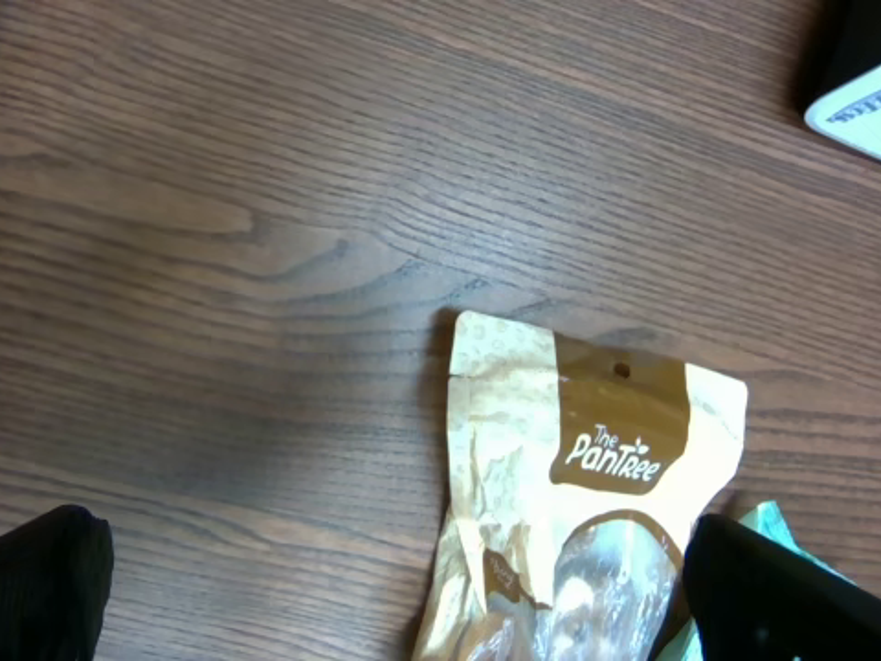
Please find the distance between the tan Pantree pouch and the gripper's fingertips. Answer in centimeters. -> It measures 16.2 cm.
